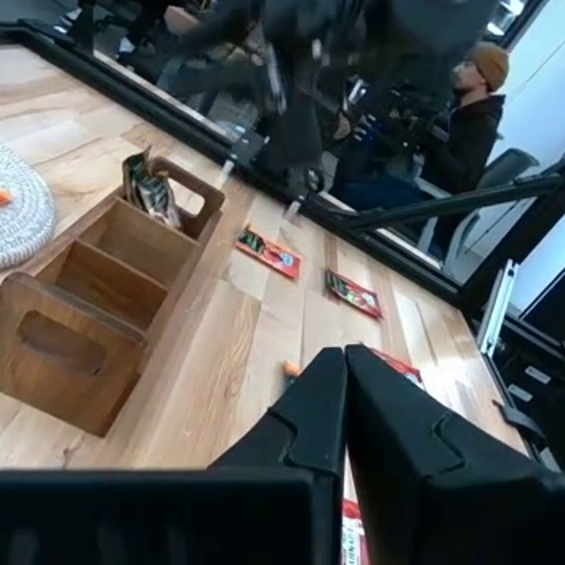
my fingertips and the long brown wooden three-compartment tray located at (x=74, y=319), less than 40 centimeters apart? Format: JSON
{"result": true}
